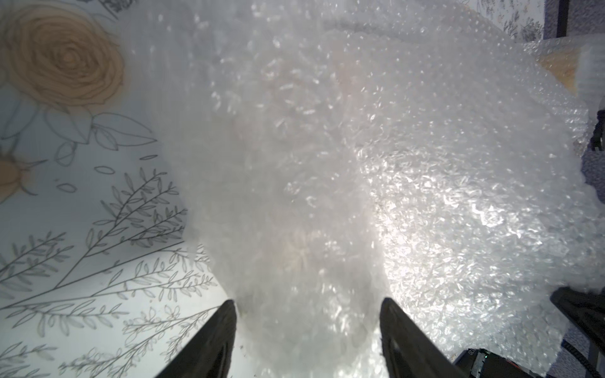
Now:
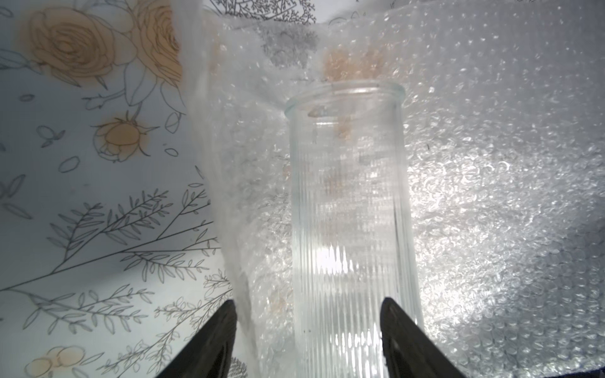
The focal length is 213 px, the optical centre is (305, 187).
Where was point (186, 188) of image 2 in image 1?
[90, 227]
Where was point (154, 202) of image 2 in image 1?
[48, 247]
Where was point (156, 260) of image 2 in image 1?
[56, 311]
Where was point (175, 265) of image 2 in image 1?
[83, 313]
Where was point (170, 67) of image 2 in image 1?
[56, 90]
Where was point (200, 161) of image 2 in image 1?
[107, 194]
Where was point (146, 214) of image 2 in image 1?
[37, 261]
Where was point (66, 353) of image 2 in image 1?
out of view
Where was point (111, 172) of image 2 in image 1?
out of view
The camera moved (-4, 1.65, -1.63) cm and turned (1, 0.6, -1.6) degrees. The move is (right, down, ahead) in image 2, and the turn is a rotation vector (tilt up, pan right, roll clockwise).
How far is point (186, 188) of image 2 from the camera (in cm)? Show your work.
Match in image 1: (90, 227)
Lens distortion: small
Corrected for the turn = (90, 227) rotated by (-1, -0.6, 1.6) degrees = (84, 225)
Shift in x = 84 - 186 = -102 px
Pixels from centre = 84 - 305 = -221 px
Depth = (focal length * move right - pixels from centre * move ahead) / shift = (213 * (-4) - (-221) * (-1.63)) / (-102) = (-852 - 360.23) / (-102) = -1212.23 / (-102) = 11.9 cm
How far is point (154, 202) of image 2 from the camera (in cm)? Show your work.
Match in image 1: (48, 247)
Lens distortion: small
Corrected for the turn = (48, 247) rotated by (-1, -0.6, 1.6) degrees = (40, 244)
Shift in x = 40 - 154 = -114 px
Pixels from centre = 40 - 305 = -265 px
Depth = (focal length * move right - pixels from centre * move ahead) / shift = (213 * (-4) - (-265) * (-1.63)) / (-114) = (-852 - 431.95) / (-114) = -1283.95 / (-114) = 11.3 cm
